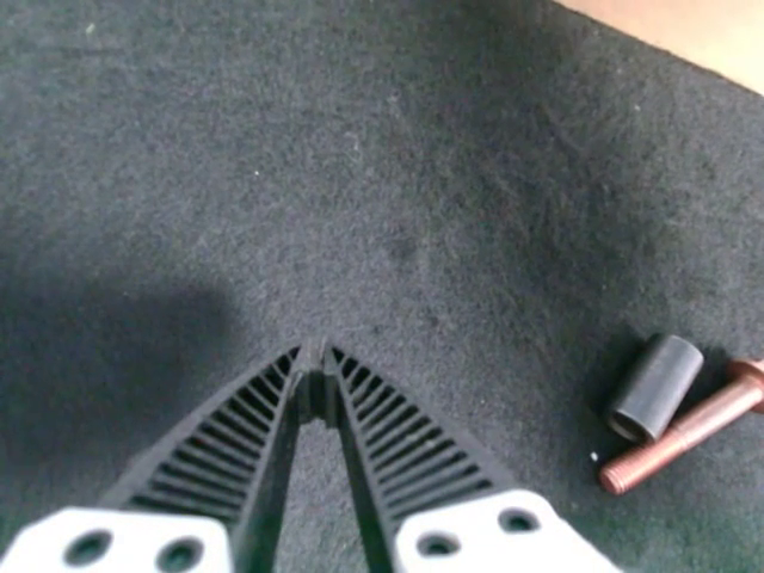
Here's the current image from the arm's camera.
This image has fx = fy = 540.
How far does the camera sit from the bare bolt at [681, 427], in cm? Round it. The camera is 17 centimeters from the bare bolt at [681, 427].
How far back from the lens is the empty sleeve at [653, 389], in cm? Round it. Looks like 16 centimeters.
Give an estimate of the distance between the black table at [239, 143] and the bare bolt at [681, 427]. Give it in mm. ~158 millimeters
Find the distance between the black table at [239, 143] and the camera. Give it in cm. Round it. Roughly 16 centimeters.
